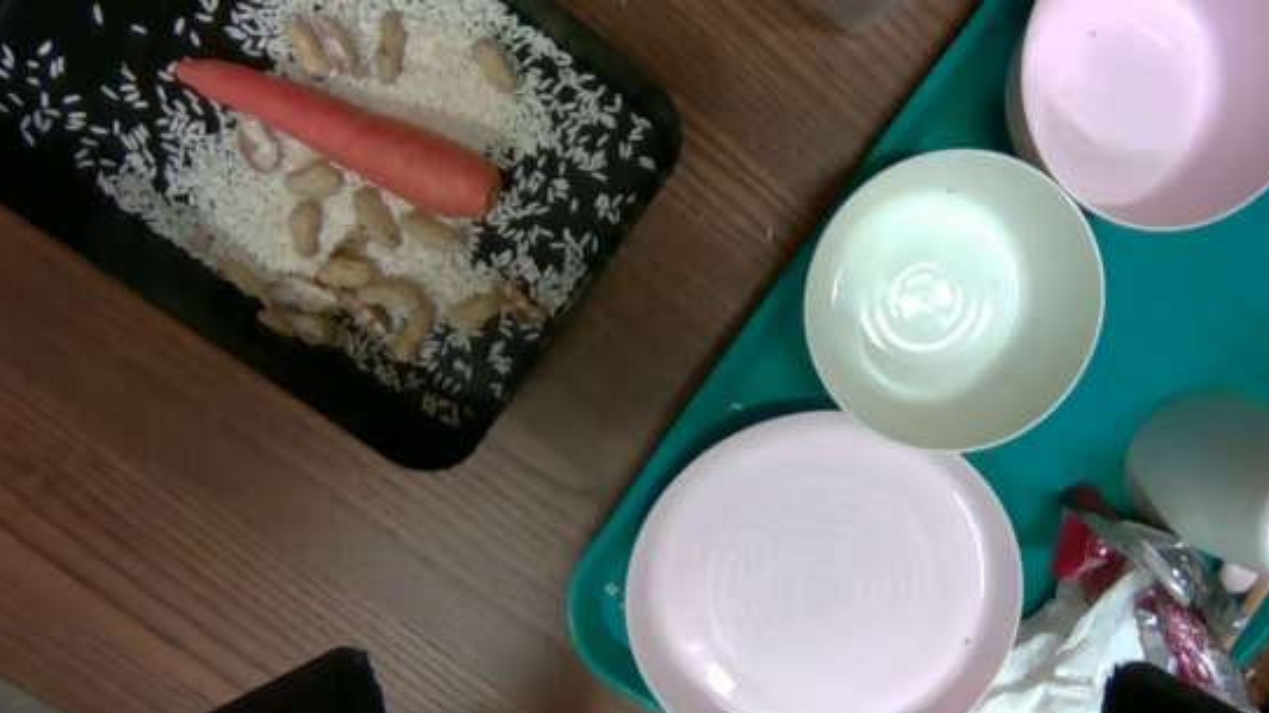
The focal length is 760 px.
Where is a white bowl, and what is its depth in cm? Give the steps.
Position in the image: (957, 272)
Opposite edges: (953, 153), (953, 450)
Size in the image = 450 - 153 = 297 px
True size: about 11.9 cm
Distance = focal length * true size / size in the image = 760 * 11.9 / 297 = 30.5 cm
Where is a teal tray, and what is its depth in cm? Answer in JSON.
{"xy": [1246, 295], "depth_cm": 35.1}
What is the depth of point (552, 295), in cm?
33.8
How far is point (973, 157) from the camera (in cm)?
29.0
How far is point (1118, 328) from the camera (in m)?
0.352
